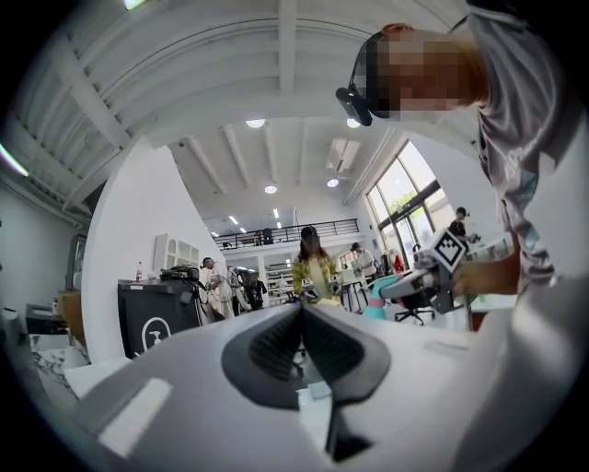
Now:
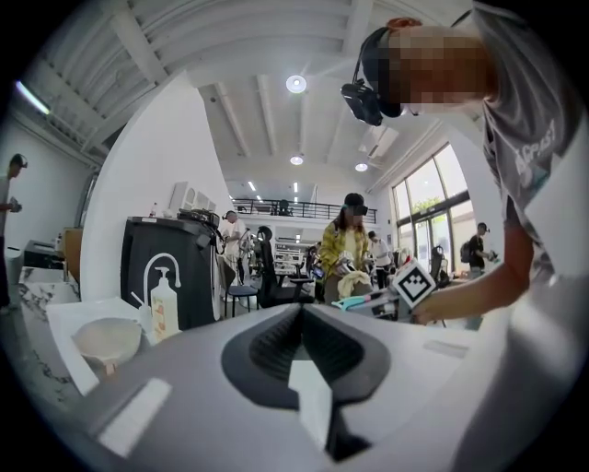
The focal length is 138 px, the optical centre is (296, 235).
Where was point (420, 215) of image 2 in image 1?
[397, 214]
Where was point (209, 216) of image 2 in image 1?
[188, 271]
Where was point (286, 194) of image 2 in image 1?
[269, 222]
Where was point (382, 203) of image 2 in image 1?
[360, 211]
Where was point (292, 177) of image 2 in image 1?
[269, 205]
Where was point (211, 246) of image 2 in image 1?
[194, 299]
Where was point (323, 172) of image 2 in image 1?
[298, 195]
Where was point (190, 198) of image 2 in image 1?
[172, 249]
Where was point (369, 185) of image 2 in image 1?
[344, 198]
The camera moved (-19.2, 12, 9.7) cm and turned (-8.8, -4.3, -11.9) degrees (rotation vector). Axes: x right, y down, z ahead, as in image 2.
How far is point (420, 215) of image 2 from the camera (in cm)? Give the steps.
In image 1: (397, 214)
Lens distortion: too large to triangulate
Depth by eye ≈ 417.4 cm
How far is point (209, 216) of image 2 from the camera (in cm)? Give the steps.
In image 1: (188, 271)
Lens distortion: too large to triangulate
Depth by eye ≈ 101.6 cm
